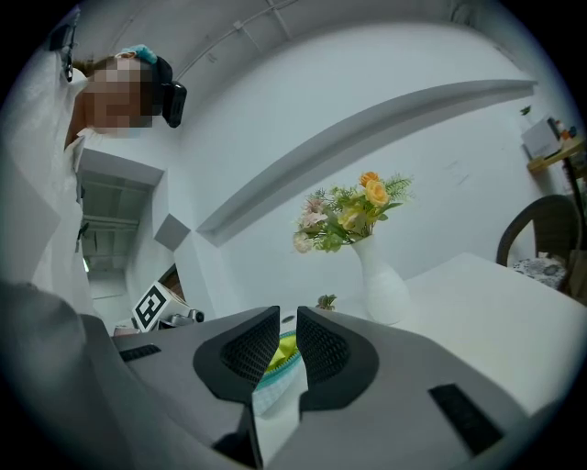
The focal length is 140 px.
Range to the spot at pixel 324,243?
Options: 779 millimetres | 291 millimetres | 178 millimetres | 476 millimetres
291 millimetres
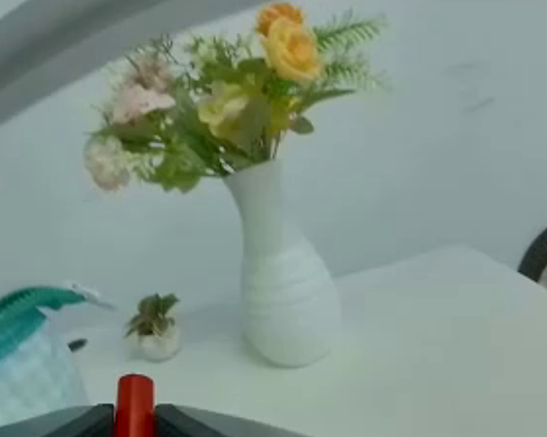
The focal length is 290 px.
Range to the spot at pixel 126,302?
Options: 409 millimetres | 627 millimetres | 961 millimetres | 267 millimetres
627 millimetres
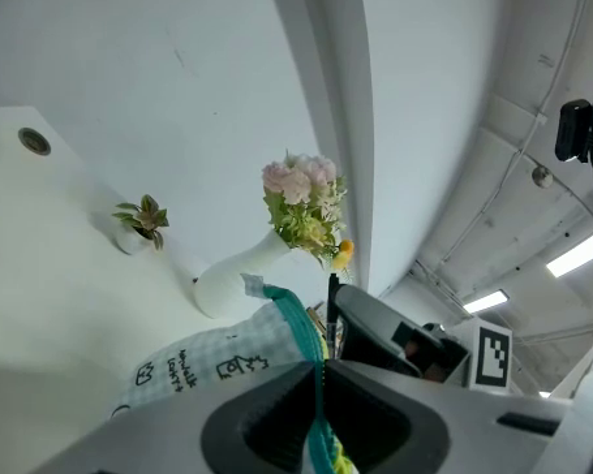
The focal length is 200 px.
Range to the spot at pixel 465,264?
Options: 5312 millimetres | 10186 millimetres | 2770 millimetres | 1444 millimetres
2770 millimetres
